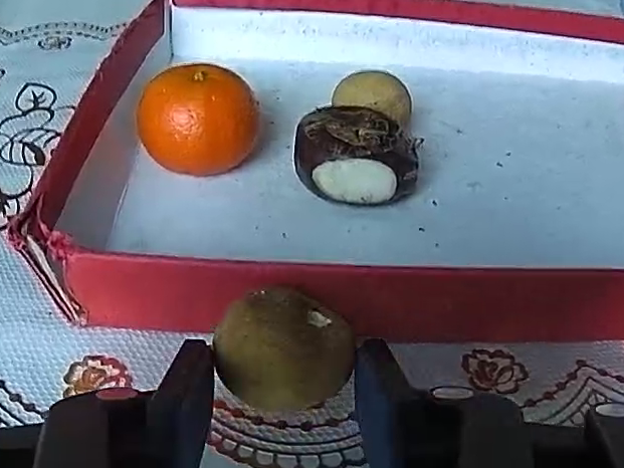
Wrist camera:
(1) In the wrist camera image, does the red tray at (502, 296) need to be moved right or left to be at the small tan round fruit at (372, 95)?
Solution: Left
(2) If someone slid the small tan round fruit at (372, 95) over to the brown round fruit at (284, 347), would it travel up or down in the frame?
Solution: Down
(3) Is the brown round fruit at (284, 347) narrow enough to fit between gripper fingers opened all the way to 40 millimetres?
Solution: Yes
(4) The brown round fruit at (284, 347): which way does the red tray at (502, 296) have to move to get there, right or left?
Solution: Left
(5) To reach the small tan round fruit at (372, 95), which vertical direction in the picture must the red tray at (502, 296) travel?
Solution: Up
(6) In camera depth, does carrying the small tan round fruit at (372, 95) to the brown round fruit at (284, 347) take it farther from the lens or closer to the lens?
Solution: Closer
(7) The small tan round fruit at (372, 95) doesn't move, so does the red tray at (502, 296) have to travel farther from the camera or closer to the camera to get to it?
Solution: Farther
